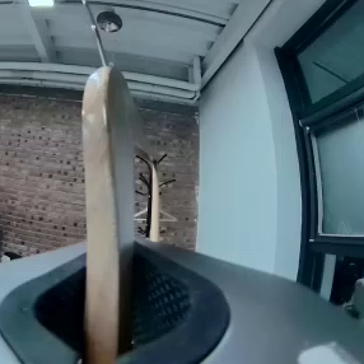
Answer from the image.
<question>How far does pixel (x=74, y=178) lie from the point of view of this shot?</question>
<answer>Depth: 1.77 m.</answer>
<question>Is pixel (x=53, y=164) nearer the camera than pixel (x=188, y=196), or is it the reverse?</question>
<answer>Pixel (x=53, y=164) is the nearer one.</answer>
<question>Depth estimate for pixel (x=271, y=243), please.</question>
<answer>Roughly 1.22 m from the viewpoint.</answer>
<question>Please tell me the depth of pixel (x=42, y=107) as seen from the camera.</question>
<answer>I'd estimate 1.68 m.</answer>
